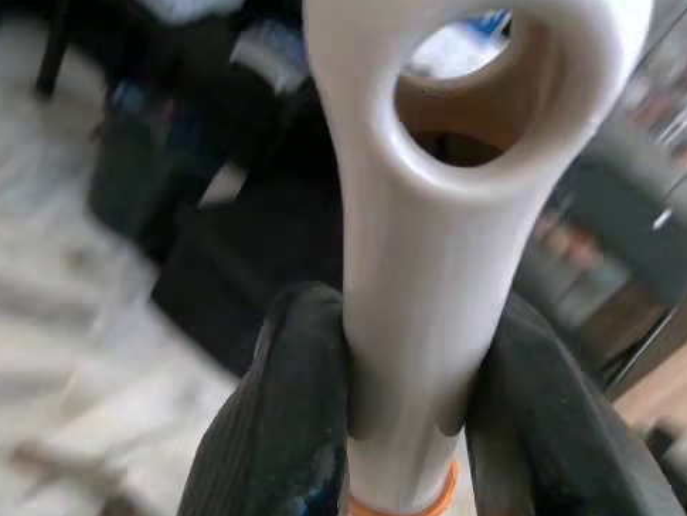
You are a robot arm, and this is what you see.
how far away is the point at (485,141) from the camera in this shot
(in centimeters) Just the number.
6.6
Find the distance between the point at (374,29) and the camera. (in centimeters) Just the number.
6.3
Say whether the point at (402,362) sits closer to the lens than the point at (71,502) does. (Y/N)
Y
